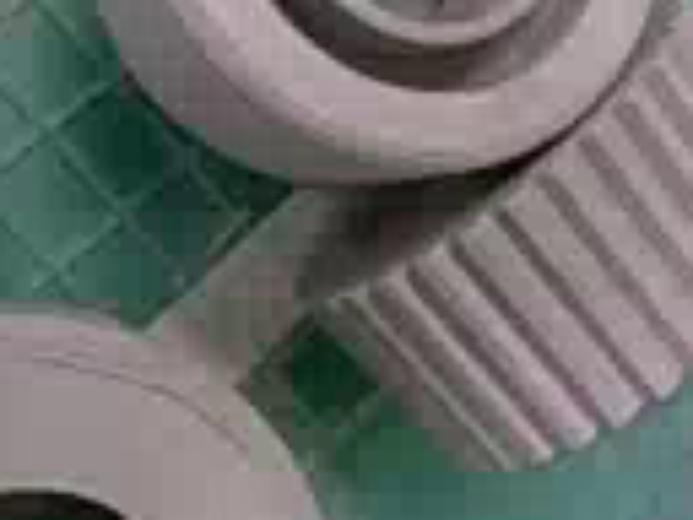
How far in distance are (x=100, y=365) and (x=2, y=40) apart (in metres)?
0.105

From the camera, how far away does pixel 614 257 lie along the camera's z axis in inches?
8.30

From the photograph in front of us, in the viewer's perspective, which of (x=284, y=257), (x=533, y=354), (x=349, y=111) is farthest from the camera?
(x=284, y=257)

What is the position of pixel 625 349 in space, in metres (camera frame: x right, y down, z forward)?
(0.052, 0.017, 0.214)

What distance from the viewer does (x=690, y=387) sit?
0.721 feet

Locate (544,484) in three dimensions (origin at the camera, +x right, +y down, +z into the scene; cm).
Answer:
(4.1, 4.7, 23.9)

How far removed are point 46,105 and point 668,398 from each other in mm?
154

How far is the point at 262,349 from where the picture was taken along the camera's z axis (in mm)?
293

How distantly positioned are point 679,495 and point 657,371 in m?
0.028

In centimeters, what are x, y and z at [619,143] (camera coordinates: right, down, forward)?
(5.0, -2.1, 20.8)

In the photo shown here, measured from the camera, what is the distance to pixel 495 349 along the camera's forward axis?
8.51 inches

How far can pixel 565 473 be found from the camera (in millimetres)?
236

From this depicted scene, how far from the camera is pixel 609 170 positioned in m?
0.209

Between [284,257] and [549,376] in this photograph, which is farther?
[284,257]

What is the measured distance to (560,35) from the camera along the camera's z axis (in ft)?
0.684

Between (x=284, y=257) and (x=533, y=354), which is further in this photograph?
(x=284, y=257)

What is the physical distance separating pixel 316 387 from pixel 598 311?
10.3 cm

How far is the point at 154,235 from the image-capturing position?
0.287 metres

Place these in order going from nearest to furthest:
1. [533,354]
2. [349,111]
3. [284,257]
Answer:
1. [349,111]
2. [533,354]
3. [284,257]

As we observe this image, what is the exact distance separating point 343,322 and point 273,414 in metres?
0.071

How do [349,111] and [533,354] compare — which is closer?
[349,111]

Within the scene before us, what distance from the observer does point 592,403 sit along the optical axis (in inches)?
8.53

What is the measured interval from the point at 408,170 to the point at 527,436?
0.058 m
